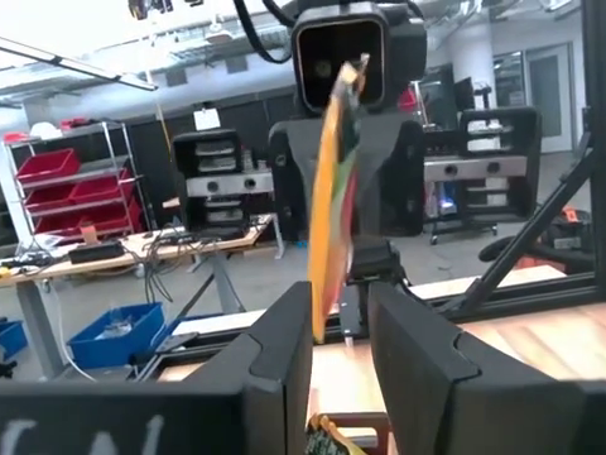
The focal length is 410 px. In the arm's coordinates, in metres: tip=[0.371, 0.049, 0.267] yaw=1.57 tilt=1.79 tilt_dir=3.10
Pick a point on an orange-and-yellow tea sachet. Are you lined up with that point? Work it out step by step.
Orange-and-yellow tea sachet: at (333, 187)
Spot straight below the gripper: (343, 302)
Gap right in the picture ≈ 0.003 m
Gap up in the picture ≈ 0.005 m
Picture right, in the arm's axes = (cos(yaw), sin(yaw)) = (cos(1.57), sin(1.57)) = (0.001, 1.000)
Picture up, in the arm's axes = (-sin(yaw), cos(yaw)) = (-1.000, 0.001)
Move = gap right × picture right + gap up × picture up = 0.003 × (0.001, 1.000) + 0.005 × (-1.000, 0.001) = (-0.005, 0.003) m
New position = tip + move = (0.371, 0.049) + (-0.005, 0.003) = (0.366, 0.052) m
Distance to move = √((-0.005)² + 0.003²) = 0.006 m
Lined up (within 0.02 m)? 0.006 < 0.02, so yes
